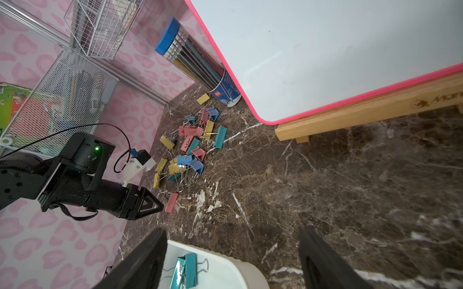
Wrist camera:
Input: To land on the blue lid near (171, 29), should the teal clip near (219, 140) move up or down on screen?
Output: Up.
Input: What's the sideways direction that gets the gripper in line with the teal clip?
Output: Left.
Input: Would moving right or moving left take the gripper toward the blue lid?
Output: Left.
